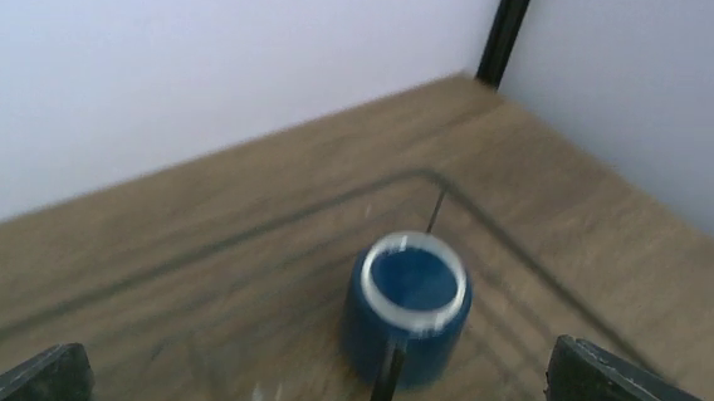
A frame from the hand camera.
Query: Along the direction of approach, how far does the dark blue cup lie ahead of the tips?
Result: 191 millimeters
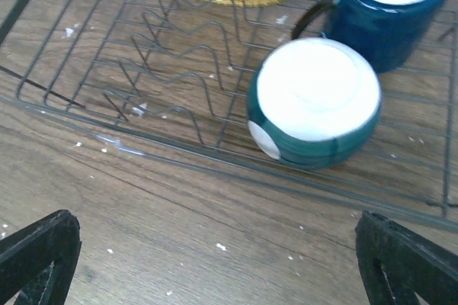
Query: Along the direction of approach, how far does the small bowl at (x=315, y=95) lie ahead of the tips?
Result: 135 millimeters
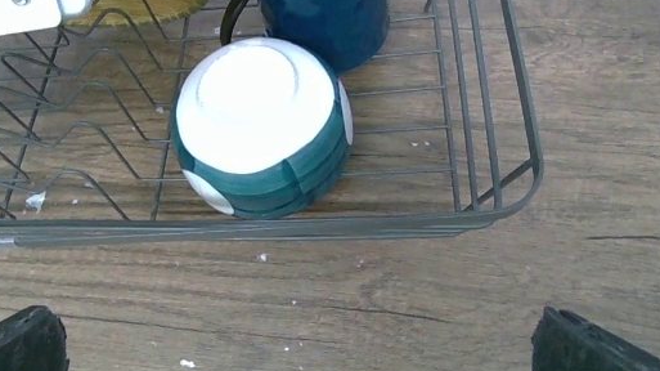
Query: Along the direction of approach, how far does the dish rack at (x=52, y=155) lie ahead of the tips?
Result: 274 millimeters
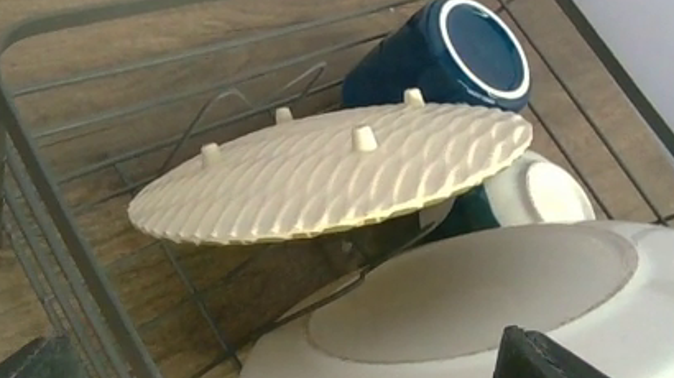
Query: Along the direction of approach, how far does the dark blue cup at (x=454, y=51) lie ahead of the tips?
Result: 273 millimeters
